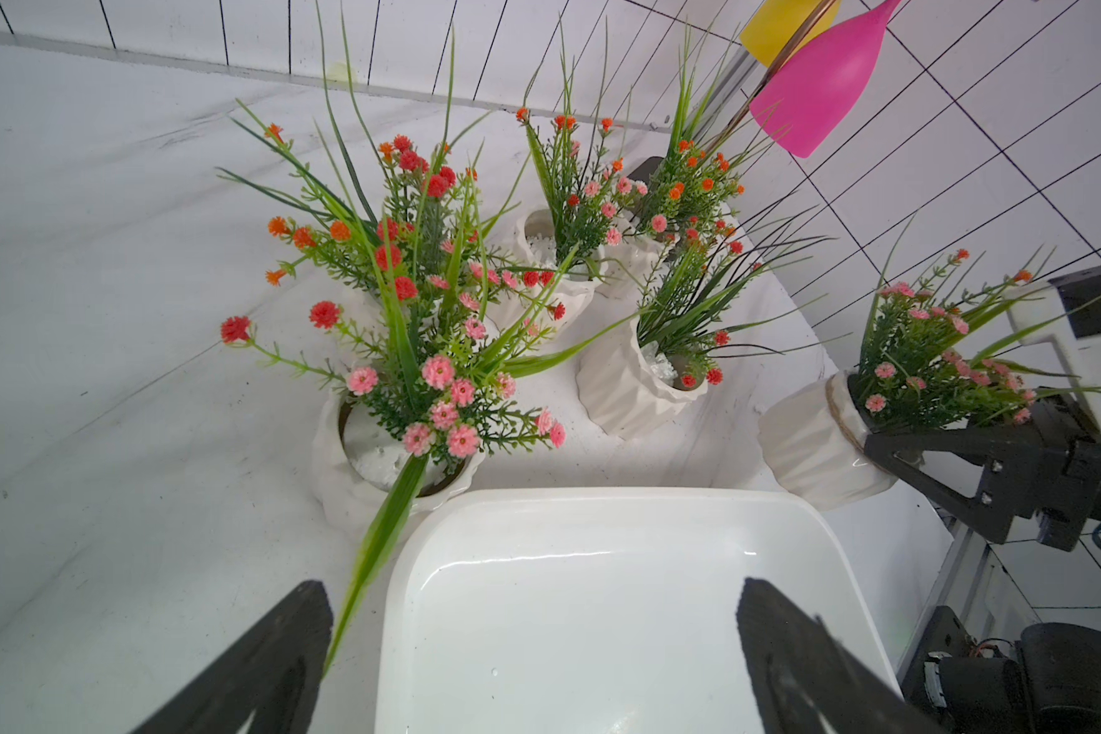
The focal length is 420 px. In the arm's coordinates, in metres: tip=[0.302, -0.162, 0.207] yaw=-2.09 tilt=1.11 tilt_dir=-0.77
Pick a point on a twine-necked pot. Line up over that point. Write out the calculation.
Twine-necked pot: pixel (815, 445)
Where the gripper would land: (400, 626)
Offset right in the picture ≈ 0.290 m
Offset up in the picture ≈ 0.116 m
Picture right, in the arm's axes = (cos(yaw), sin(yaw)) = (cos(-2.09), sin(-2.09)) = (-0.496, -0.868)
Picture up, in the arm's axes = (-sin(yaw), cos(yaw)) = (0.868, -0.496)
Move = offset right * picture right + offset up * picture up = 0.290 * (-0.496, -0.868) + 0.116 * (0.868, -0.496) = (-0.043, -0.309) m
Goal = tip + move = (0.302, -0.162) + (-0.043, -0.309) = (0.259, -0.471) m
Length of the move = sqrt((-0.043)^2 + (-0.309)^2) = 0.312 m
Already lined up (within 0.02 m)? 0.312 >= 0.02, so no
